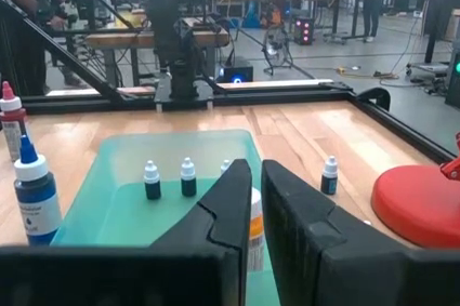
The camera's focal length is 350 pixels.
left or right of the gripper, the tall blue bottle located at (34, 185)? left
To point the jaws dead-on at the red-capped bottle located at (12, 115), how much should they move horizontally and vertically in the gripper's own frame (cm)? 24.0 centimetres to the left / 6.6 centimetres down
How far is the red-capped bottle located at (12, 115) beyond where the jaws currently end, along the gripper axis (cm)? ~26.6 centimetres
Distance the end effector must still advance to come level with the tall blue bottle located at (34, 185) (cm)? ~15.0 centimetres
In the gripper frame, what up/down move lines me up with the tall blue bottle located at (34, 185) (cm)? 8.6 centimetres down
